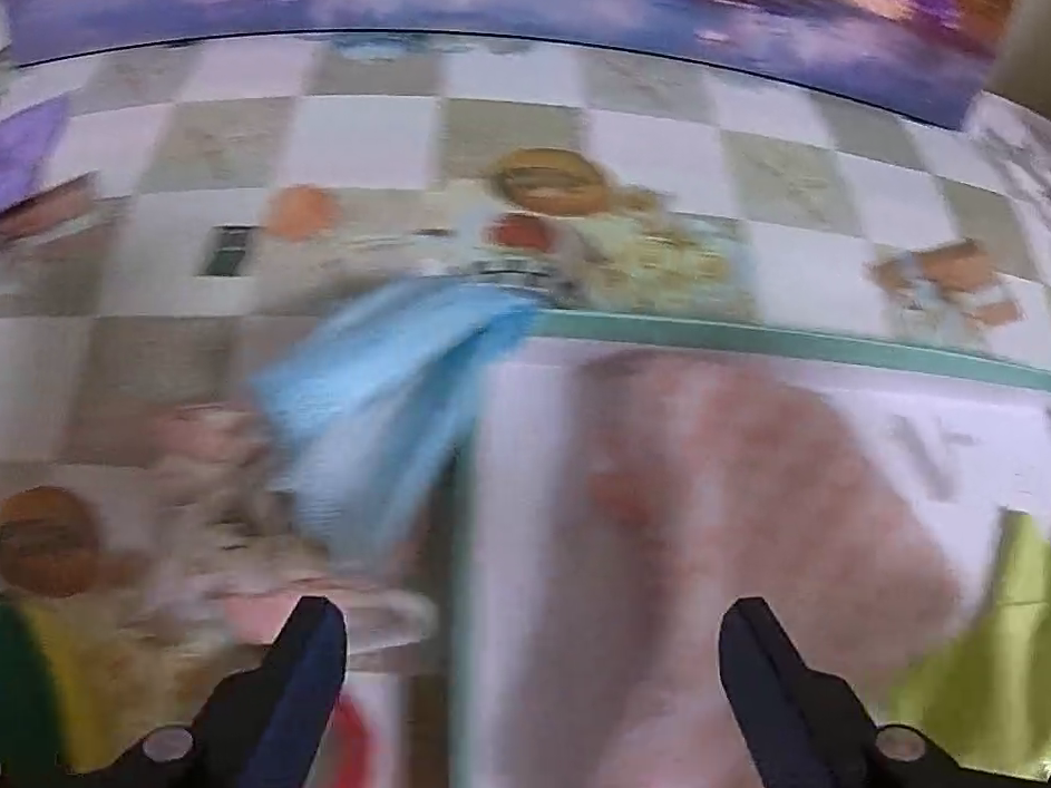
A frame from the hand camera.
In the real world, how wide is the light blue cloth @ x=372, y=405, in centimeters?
4.8 cm
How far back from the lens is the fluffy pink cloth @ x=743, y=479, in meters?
0.205 m
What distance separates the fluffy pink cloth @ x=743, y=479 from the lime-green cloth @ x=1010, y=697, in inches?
5.4 in
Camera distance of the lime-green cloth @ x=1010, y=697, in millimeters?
191 mm
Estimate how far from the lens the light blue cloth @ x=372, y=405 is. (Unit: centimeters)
16.7 cm
